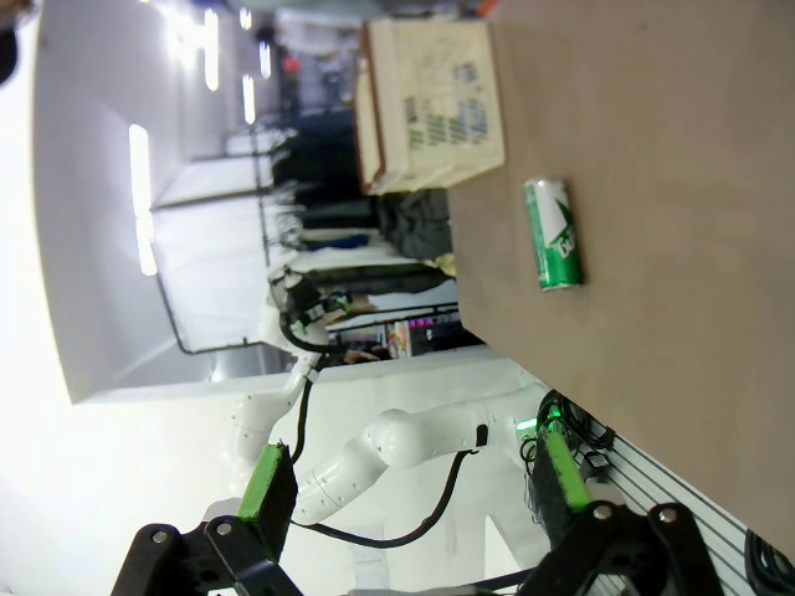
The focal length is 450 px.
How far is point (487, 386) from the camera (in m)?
1.674
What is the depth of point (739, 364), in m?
0.269
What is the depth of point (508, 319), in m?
0.773
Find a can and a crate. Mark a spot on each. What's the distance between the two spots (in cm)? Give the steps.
Can: at (548, 204), depth ≈ 49.2 cm
Crate: at (429, 124), depth ≈ 64.8 cm
Gap in the image plane ≈ 20.4 cm
Depth gap = 64.8 − 49.2 = 15.6 cm
Total distance = √(gap in the image plane² + depth gap²) = √(20.4² + 15.6²) = 25.7 cm
